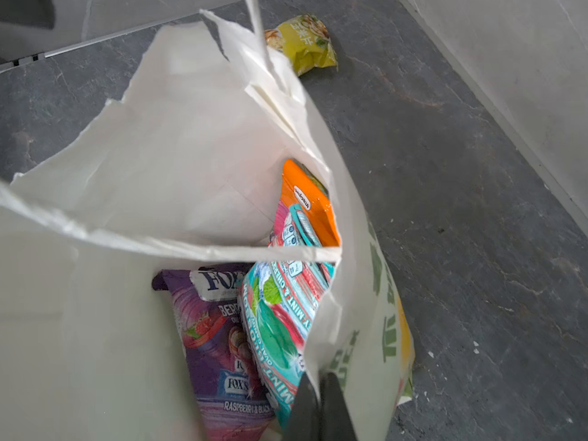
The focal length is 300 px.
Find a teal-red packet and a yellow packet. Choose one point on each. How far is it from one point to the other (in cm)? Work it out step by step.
Teal-red packet: pixel (277, 316), depth ≈ 20.6 cm
Yellow packet: pixel (306, 42), depth ≈ 43.0 cm
Gap across the image ≈ 29.1 cm
Depth gap = 43.0 - 20.6 = 22.4 cm
Straight-line distance = √(gap across the image² + depth gap²) = √(29.1² + 22.4²) = 36.7 cm
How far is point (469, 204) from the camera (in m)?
0.400
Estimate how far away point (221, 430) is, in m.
0.217
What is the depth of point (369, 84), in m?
0.474
